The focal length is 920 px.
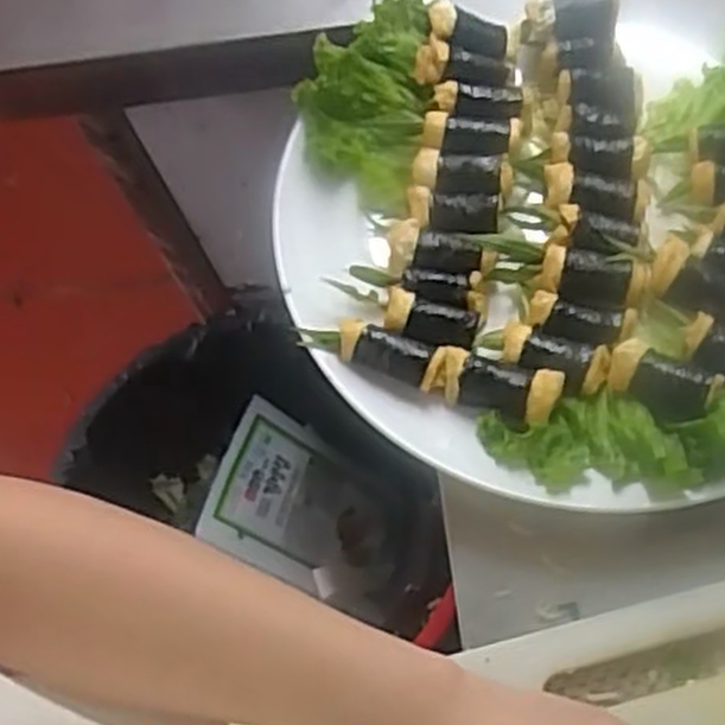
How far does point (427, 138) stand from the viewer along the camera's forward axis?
53.5cm

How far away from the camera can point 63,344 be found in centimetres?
163.8

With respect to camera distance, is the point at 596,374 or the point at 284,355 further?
the point at 284,355

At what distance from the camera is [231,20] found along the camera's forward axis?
67.5cm

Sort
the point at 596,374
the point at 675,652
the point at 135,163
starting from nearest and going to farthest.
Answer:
1. the point at 675,652
2. the point at 596,374
3. the point at 135,163

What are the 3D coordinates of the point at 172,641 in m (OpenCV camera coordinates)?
(-0.068, 0.105, 0.358)

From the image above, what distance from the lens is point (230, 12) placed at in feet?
2.218

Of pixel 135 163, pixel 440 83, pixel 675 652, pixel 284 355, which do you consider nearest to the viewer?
pixel 675 652

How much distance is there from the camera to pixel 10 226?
166.6 centimetres

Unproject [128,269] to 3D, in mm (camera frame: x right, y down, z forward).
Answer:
(-358, -142, 1577)

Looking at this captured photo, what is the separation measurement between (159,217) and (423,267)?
0.465 m

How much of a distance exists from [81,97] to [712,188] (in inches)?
18.30

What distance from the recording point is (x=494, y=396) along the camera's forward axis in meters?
0.464

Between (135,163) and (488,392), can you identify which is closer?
(488,392)

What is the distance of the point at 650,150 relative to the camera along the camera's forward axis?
20.47 inches

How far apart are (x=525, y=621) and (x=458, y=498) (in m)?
0.070

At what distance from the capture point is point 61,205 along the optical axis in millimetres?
1635

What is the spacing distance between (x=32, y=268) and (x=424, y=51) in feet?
4.159

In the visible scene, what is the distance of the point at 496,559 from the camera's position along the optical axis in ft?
1.496

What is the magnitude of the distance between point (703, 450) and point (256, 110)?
46.3 cm

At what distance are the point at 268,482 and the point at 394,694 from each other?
674 millimetres

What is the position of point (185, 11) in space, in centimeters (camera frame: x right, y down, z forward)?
(-11.4, -23.9, 68.1)
